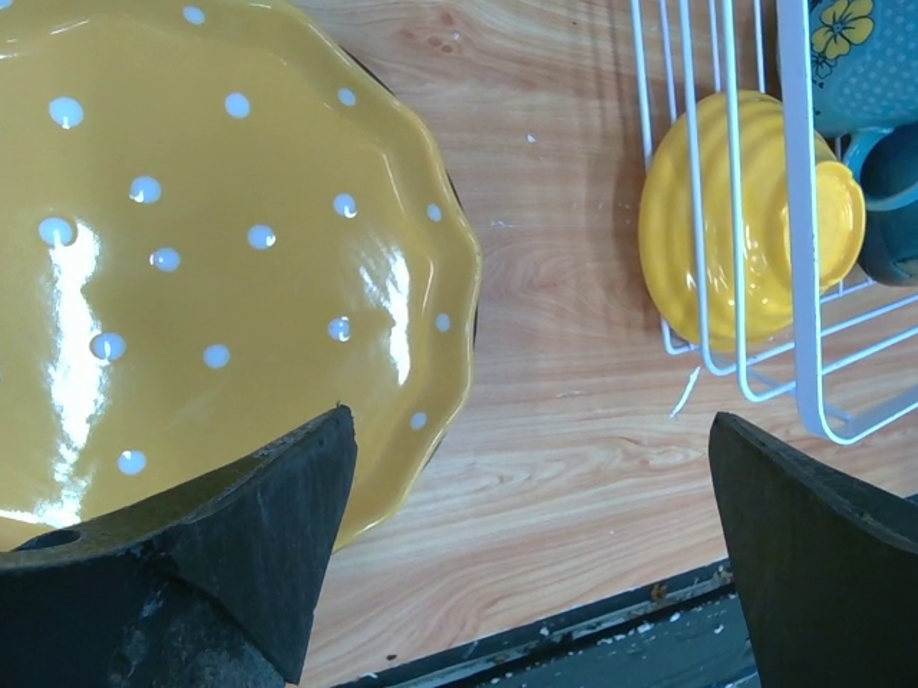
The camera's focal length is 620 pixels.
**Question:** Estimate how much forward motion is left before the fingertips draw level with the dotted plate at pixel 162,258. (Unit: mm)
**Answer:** Roughly 62 millimeters ahead of the tips.

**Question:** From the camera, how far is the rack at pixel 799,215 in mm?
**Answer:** Approximately 201 millimeters.

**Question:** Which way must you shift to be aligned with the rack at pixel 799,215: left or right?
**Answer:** right

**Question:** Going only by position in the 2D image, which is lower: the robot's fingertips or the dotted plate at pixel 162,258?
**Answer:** The robot's fingertips are lower in the 2D image.

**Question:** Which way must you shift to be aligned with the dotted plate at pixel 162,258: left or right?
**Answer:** Left!

